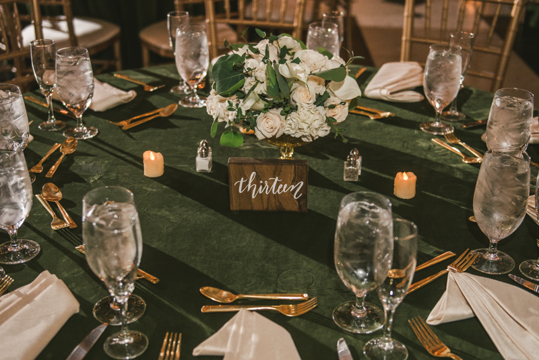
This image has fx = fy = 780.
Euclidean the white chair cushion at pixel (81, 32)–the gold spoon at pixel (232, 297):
1.95 m.
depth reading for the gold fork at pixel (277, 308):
1.15 m.
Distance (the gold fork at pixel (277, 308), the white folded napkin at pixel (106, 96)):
0.77 m.
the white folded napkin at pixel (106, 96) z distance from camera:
1.71 m.
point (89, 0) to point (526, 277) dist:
2.54 m.
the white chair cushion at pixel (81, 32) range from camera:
2.86 m.
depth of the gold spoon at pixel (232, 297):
1.16 m.
